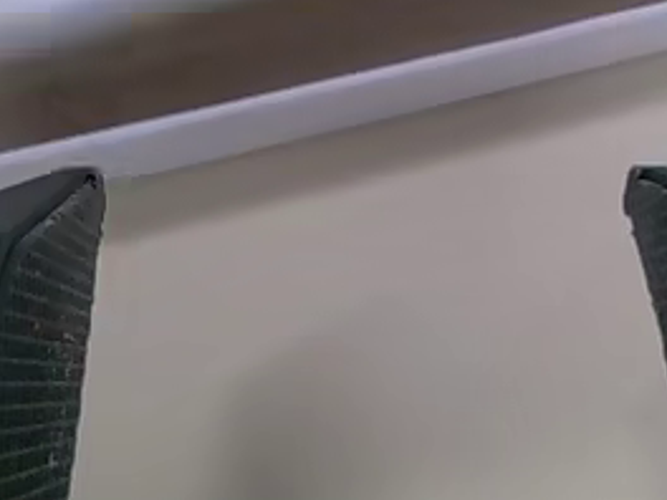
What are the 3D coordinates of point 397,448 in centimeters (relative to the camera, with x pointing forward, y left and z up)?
(14.4, -0.9, -2.7)

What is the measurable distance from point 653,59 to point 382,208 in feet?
0.186

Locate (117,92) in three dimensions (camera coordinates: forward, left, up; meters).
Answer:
(0.154, 0.034, 0.025)

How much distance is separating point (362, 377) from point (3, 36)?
69 millimetres

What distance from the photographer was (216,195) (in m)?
0.152

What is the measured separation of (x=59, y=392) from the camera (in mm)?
86

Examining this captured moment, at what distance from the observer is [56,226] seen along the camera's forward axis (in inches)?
3.37

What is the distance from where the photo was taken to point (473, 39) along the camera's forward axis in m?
0.167

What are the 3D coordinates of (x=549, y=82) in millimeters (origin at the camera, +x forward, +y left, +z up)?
(167, -36, 28)

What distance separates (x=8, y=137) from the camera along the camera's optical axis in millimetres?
149

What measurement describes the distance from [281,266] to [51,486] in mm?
72

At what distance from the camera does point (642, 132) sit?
0.167 metres

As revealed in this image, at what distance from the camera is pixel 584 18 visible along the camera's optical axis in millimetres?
172

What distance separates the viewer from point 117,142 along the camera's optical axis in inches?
5.45

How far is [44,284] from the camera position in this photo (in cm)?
8.1

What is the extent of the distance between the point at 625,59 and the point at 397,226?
2.03 inches
